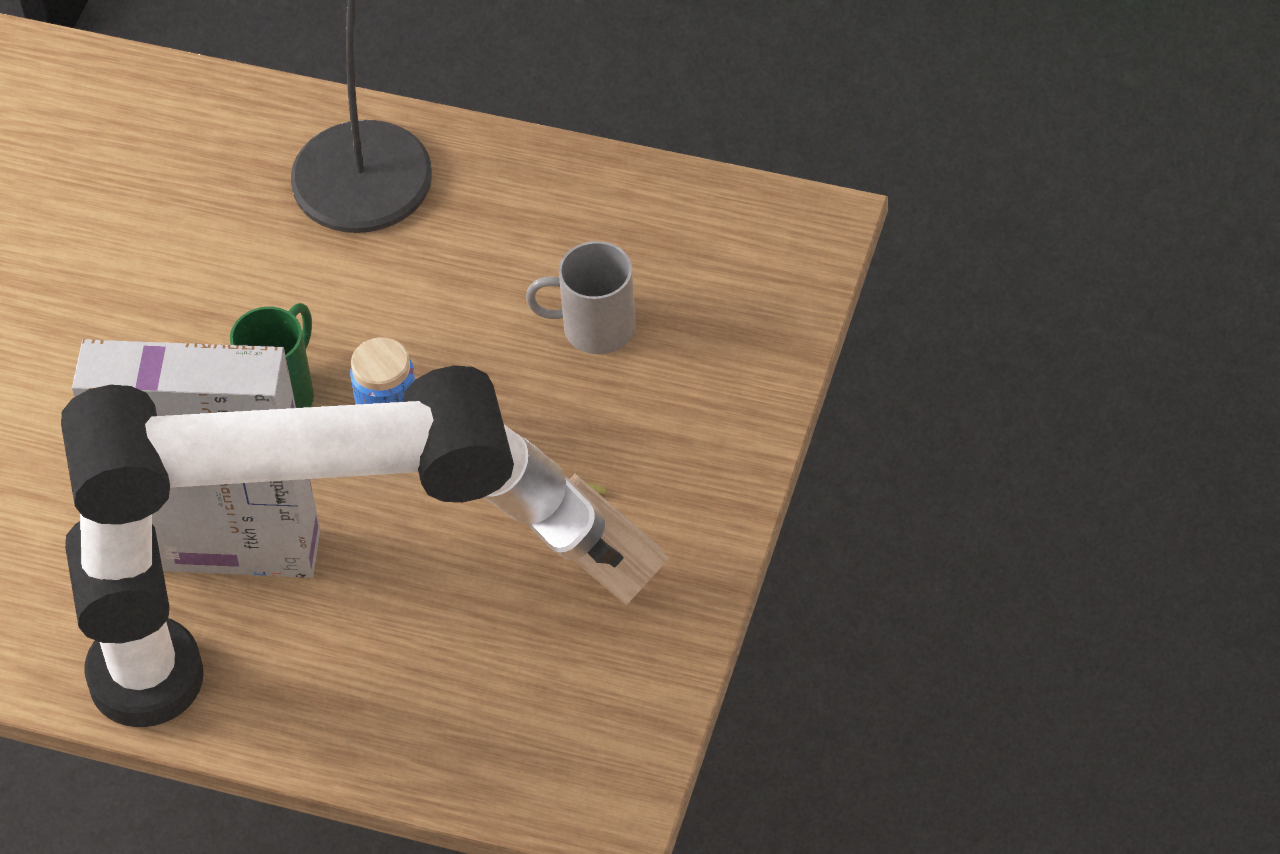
the mug at pixel (592, 297) observed depth: 3.66 m.
estimated 3D distance, the surface at (617, 528) to the mug at pixel (592, 297): 0.29 m.
the surface at (232, 219) camera distance: 3.86 m.
